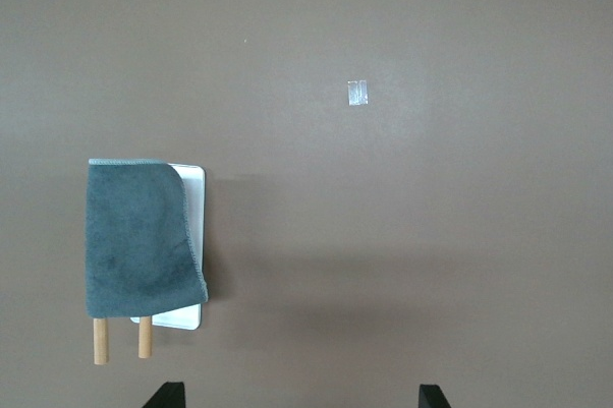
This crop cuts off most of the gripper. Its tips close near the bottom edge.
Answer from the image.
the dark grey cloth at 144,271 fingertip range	36 centimeters.
